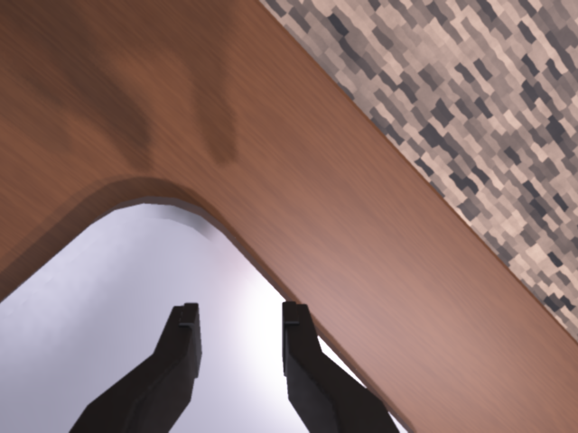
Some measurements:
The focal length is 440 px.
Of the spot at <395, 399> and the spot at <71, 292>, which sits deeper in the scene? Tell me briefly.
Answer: The spot at <395, 399> lies farther out.
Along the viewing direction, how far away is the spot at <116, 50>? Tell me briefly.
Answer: 8.4 in, roughly.
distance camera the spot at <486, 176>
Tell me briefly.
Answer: Around 51.1 in.
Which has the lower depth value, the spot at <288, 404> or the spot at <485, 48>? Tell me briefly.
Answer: The spot at <288, 404>, I think.
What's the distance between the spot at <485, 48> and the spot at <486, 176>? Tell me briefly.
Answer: Straight line: 13.5 in.
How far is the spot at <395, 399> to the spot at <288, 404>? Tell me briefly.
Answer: Around 2.9 in, point to point.
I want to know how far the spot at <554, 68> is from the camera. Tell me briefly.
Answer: Its depth is about 48.4 in.
